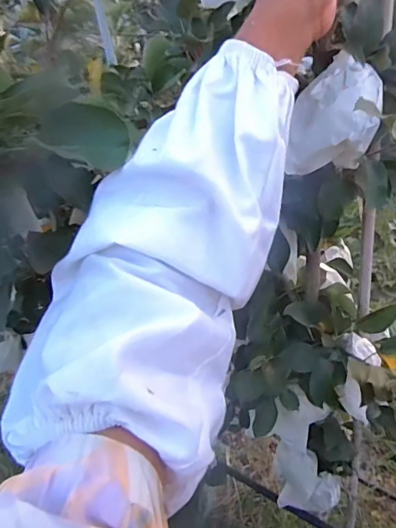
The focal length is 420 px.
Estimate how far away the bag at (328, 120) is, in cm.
44.6
